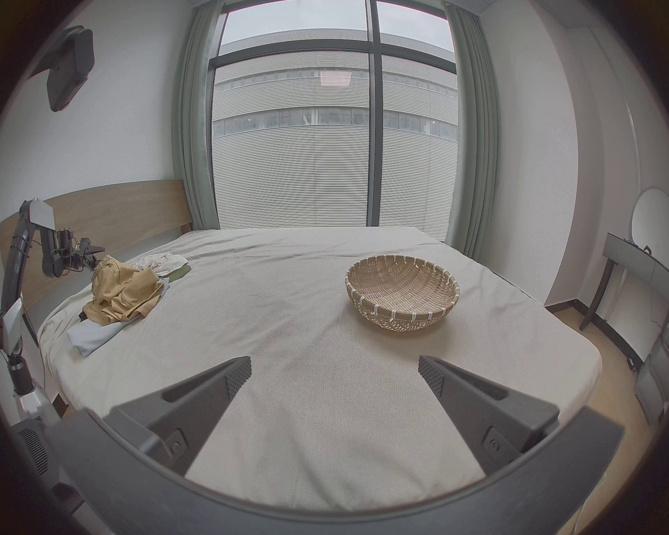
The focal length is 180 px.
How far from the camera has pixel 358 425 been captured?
0.634 feet

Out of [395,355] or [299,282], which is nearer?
[395,355]

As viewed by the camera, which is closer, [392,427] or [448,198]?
[392,427]

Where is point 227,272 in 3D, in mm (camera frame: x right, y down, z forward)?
(-405, 14, 628)

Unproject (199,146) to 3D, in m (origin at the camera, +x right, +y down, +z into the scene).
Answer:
(-1.082, -0.982, 1.070)

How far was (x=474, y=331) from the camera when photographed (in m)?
0.34

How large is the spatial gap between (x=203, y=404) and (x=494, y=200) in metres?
1.98

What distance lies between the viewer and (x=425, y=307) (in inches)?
16.44

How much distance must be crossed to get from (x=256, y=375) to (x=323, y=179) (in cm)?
147.6

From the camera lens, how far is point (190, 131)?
0.99 meters

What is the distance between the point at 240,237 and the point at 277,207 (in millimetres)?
502

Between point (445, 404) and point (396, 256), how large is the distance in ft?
1.67

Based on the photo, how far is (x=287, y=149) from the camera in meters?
1.30

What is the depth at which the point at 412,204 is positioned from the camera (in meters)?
1.41

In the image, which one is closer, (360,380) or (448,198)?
(360,380)

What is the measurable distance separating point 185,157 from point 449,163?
2.22 metres

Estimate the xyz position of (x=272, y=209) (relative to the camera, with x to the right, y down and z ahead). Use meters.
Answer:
(-0.529, -0.513, 1.477)

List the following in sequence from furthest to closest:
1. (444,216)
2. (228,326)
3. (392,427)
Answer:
1. (444,216)
2. (228,326)
3. (392,427)

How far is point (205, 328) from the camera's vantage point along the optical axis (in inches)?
14.28

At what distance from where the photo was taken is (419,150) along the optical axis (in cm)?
122.8

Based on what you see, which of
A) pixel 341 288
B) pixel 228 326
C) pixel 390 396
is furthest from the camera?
pixel 341 288

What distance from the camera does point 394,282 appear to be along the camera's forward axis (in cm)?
53.2

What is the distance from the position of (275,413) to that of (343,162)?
1.60 meters
